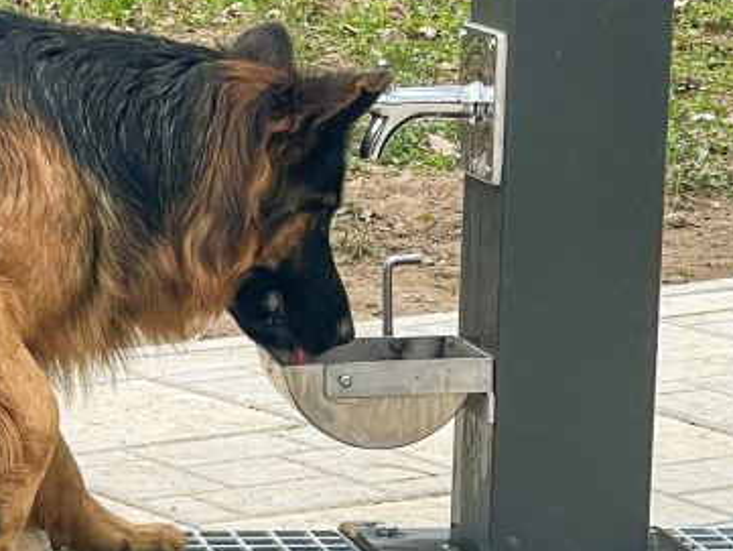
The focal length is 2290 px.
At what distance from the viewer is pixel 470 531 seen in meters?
4.82

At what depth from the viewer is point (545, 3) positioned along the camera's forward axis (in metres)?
4.46

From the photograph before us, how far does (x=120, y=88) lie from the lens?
4367 mm

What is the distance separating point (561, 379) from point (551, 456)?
160 millimetres

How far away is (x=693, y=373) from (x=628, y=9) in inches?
120

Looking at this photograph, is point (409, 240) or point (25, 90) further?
point (409, 240)

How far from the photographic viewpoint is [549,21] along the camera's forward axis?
14.6 feet

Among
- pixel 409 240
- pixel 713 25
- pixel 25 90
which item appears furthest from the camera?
pixel 713 25

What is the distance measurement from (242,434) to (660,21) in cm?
255

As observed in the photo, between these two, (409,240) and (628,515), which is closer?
(628,515)

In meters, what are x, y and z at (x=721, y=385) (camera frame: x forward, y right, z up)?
(7.27, 1.10, -0.34)

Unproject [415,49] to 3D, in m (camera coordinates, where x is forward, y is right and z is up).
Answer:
(11.31, 0.23, 1.10)

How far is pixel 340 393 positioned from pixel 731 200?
5461mm

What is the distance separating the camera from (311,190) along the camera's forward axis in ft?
14.6

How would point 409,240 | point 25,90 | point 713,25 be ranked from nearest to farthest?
point 25,90, point 409,240, point 713,25

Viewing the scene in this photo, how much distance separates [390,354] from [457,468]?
0.38 meters

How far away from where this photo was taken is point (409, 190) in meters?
9.60

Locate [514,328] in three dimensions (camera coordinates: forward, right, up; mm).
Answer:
(4573, 291, -105)

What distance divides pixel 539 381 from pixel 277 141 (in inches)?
28.4

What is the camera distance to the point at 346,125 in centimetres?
439

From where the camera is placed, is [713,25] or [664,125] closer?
[664,125]

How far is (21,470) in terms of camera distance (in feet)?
13.6

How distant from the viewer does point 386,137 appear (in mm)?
4600
